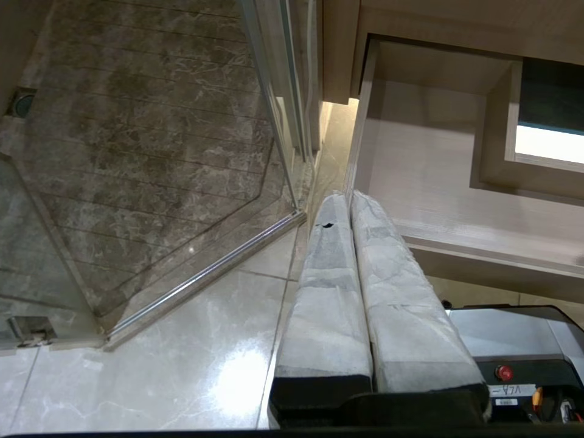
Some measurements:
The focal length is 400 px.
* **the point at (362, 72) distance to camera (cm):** 74
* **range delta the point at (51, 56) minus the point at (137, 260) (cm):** 16
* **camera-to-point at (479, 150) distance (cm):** 72
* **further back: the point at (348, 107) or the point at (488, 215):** point at (348, 107)
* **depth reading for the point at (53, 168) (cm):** 101
